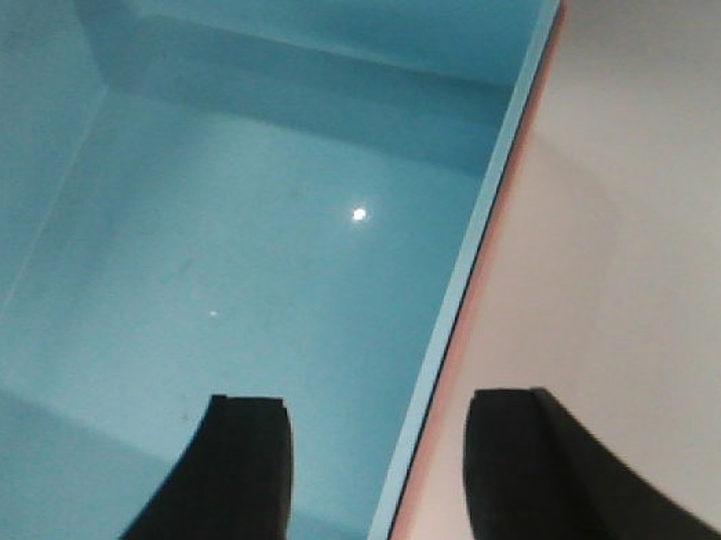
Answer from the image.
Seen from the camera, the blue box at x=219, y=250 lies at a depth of 34 centimeters.
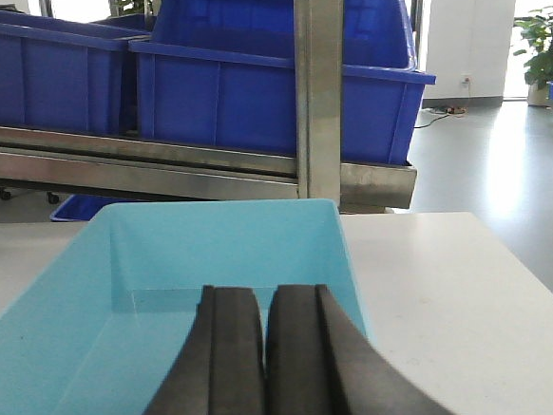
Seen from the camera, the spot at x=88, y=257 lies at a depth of 44 centimeters.
